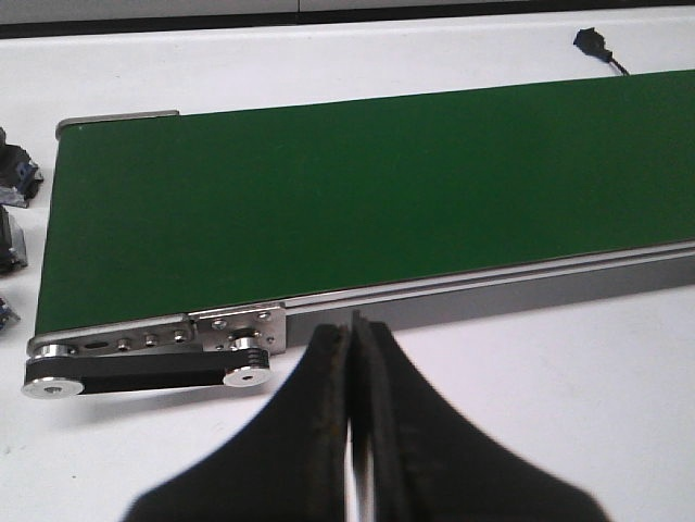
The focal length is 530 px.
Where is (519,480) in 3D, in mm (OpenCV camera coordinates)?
(20, 28, 63)

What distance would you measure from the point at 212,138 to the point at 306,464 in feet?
1.042

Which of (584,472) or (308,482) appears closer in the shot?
(308,482)

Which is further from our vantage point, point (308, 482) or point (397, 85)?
point (397, 85)

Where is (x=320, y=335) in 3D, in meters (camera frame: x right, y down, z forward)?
(-0.006, 0.021, 0.114)

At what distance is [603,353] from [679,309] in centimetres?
7.5

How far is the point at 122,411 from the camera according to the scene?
32.5 centimetres

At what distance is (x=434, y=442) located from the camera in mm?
72

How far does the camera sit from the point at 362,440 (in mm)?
100

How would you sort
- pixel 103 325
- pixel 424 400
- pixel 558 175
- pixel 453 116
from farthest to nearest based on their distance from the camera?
pixel 453 116
pixel 558 175
pixel 103 325
pixel 424 400

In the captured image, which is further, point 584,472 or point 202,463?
point 584,472

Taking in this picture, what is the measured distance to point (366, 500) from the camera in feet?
0.319

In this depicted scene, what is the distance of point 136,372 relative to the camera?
279 mm

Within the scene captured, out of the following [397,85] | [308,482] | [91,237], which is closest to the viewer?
[308,482]

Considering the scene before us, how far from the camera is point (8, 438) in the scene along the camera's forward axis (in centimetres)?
31.2

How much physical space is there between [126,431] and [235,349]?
0.084m

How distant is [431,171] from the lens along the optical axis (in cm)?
35.4

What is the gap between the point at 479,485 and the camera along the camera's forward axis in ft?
0.202

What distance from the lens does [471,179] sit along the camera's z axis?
0.353 m

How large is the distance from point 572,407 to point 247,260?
22.8cm

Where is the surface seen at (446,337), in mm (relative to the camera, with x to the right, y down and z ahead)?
(68, 69, 367)

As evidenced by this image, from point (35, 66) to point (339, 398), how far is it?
1.684ft
